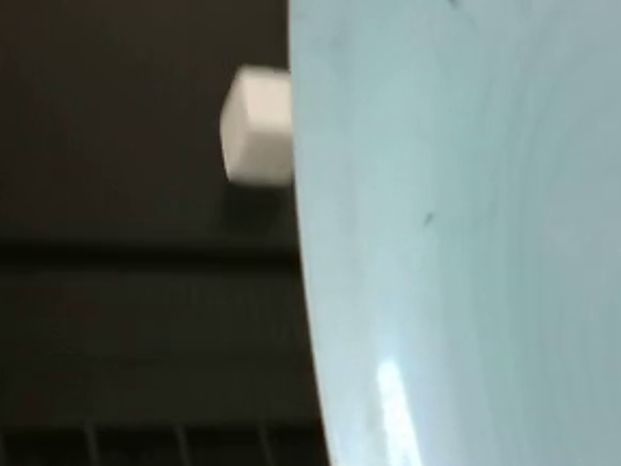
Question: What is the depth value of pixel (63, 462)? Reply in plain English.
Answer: From the lens, pixel (63, 462) is about 45.1 cm away.

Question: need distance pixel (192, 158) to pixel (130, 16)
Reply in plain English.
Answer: The real-world distance between pixel (192, 158) and pixel (130, 16) is approximately 8.6 cm.

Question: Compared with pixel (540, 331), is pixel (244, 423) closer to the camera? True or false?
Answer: False

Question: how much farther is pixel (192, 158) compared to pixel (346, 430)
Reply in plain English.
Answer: Relative to pixel (346, 430), pixel (192, 158) is further back by 32.3 cm.

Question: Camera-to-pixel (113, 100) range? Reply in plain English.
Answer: In this image, the depth of pixel (113, 100) is roughly 57.9 cm.

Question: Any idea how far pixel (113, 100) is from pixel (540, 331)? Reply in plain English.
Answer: Between pixel (113, 100) and pixel (540, 331), the distance is 38.9 cm.

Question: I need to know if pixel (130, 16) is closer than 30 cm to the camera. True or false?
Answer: False

